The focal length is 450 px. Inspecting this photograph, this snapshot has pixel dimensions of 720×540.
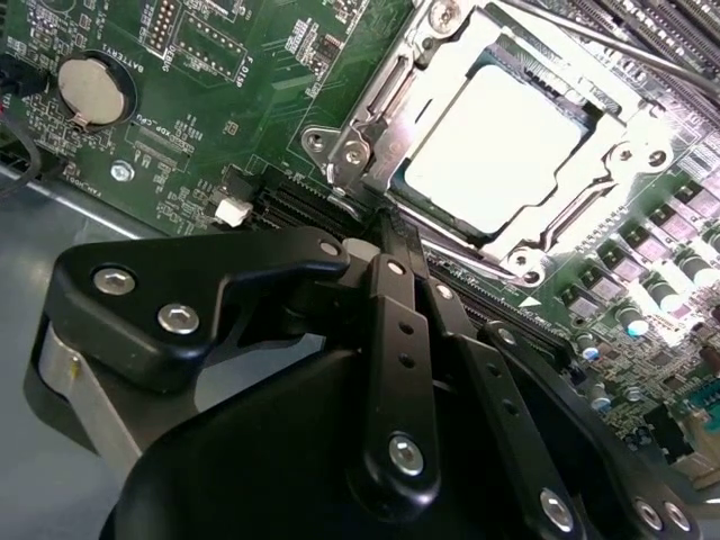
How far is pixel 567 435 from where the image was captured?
0.097 meters

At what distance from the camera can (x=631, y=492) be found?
3.24 inches

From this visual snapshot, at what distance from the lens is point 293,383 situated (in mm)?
78

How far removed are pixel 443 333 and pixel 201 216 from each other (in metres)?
0.103

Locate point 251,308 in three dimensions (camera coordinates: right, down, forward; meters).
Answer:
(-0.024, 0.009, 0.099)

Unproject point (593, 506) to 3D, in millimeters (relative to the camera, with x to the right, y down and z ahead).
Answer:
(45, 46, 85)

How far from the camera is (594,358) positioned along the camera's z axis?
0.189 m

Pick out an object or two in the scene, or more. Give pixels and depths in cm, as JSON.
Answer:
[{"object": "motherboard socket", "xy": [370, 124], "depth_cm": 13.7}, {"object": "cpu", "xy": [493, 143], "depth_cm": 13.5}]

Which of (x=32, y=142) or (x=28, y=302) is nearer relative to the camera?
(x=32, y=142)

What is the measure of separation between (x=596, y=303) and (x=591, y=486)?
3.82 inches

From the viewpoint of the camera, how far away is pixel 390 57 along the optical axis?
127 millimetres

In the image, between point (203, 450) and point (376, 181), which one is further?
point (376, 181)

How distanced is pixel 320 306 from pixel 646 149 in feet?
0.373

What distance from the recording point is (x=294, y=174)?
0.153 metres

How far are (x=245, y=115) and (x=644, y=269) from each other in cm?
14.8

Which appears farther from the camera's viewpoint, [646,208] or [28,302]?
[28,302]

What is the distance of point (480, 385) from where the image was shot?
0.290 feet

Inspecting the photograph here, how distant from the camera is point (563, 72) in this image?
127mm
